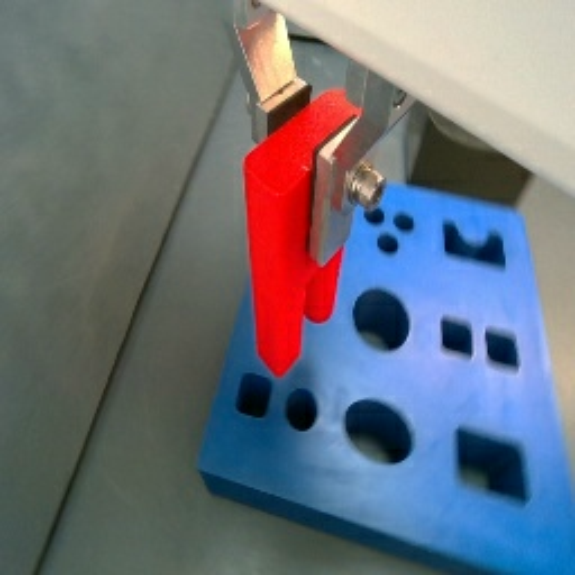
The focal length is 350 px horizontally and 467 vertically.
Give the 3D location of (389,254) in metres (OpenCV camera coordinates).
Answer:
(0.091, -0.022, 0.295)

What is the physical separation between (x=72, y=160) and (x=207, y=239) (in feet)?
0.428

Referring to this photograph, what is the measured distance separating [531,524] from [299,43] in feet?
1.746

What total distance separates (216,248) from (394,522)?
245 mm

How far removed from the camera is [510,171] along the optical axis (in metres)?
0.359

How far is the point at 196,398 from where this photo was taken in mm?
290

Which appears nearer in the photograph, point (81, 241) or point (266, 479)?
point (266, 479)

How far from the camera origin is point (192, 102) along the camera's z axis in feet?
1.400

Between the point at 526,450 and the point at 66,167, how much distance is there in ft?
1.247

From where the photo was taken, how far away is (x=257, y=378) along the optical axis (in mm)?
250

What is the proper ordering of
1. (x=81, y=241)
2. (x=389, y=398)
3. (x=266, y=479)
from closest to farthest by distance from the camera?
(x=266, y=479), (x=389, y=398), (x=81, y=241)

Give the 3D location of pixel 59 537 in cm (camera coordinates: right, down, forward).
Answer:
(-15.5, 13.1, 24.5)

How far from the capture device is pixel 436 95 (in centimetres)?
7.0

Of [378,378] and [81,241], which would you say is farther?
[81,241]

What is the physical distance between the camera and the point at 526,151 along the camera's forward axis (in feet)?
0.207

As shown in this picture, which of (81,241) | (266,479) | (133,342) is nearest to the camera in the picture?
(266,479)

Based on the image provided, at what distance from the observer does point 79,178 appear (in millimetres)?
302

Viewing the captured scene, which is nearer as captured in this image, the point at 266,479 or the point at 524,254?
the point at 266,479

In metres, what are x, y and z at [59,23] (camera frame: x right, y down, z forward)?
(-0.200, -0.181, 0.315)

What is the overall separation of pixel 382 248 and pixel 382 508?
16.7 centimetres

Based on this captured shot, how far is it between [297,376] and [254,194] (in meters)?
0.143

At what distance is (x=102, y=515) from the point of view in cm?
25.1

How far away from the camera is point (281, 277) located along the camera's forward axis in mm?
139
